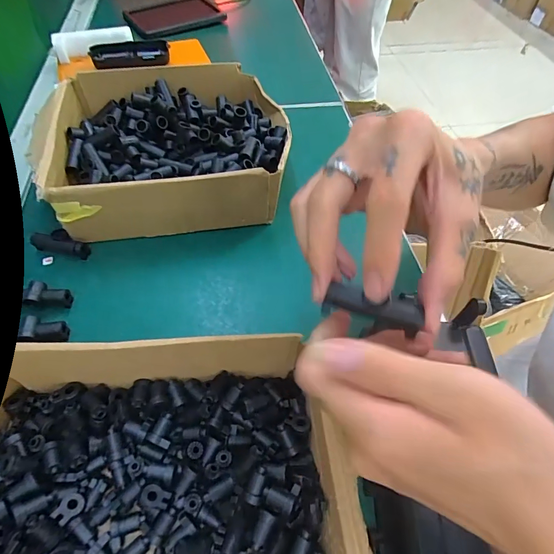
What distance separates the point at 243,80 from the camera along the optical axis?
45.3 centimetres

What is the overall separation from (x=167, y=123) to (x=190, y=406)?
32.2 centimetres

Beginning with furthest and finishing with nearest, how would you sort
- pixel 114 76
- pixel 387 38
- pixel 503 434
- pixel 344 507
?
1. pixel 387 38
2. pixel 114 76
3. pixel 344 507
4. pixel 503 434

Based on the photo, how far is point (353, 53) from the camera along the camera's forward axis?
3.607ft

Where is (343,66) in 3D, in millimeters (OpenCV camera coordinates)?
(204, -651, 1126)

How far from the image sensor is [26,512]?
0.679 feet

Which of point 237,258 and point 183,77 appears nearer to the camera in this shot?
point 237,258

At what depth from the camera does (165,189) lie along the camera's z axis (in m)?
0.321

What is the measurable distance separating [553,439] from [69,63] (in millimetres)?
709

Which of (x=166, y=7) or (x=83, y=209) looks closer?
(x=83, y=209)

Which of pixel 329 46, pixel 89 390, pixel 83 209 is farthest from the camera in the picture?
pixel 329 46

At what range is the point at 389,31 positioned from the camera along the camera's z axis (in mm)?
2213

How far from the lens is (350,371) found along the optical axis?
158 millimetres

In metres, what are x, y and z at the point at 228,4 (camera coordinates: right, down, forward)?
(-0.098, -0.553, 0.741)

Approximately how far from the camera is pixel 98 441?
23.9cm

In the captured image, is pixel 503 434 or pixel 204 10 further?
pixel 204 10

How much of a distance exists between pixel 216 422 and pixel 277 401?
0.143 ft

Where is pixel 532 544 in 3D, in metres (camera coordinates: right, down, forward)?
(0.098, 0.103, 0.140)

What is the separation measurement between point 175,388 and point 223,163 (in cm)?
22.6

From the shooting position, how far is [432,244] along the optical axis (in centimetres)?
18.6

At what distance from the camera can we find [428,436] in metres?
0.141

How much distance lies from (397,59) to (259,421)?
2.444 meters

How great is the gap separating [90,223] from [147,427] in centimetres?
20.0
